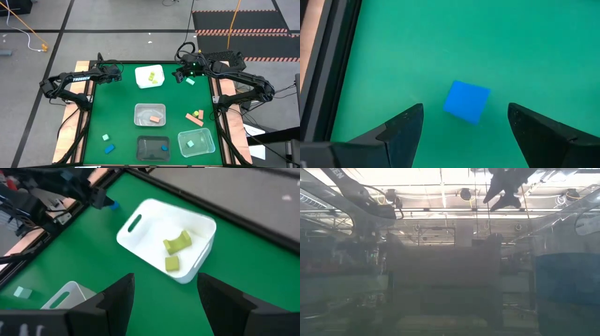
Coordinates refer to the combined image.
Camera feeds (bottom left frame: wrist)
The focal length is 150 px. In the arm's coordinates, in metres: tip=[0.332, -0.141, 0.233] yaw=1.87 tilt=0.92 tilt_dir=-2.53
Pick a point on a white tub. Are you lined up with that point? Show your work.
White tub: at (140, 245)
Spot straight below the gripper: (199, 313)
Error right in the image ≈ -0.129 m
Error up in the image ≈ 0.180 m
Image right, in the arm's axes = (cos(yaw), sin(yaw)) = (cos(1.87), sin(1.87)) = (-0.295, 0.956)
Image up, in the arm's axes = (-sin(yaw), cos(yaw)) = (-0.956, -0.295)
Move = error right × image right + error up × image up = -0.129 × (-0.295, 0.956) + 0.180 × (-0.956, -0.295) = (-0.134, -0.176) m
New position = tip + move = (0.332, -0.141) + (-0.134, -0.176) = (0.198, -0.317) m
Length of the move = √((-0.134)² + (-0.176)²) = 0.221 m
Lined up (within 0.02 m)? 0.221 ≥ 0.02, so no
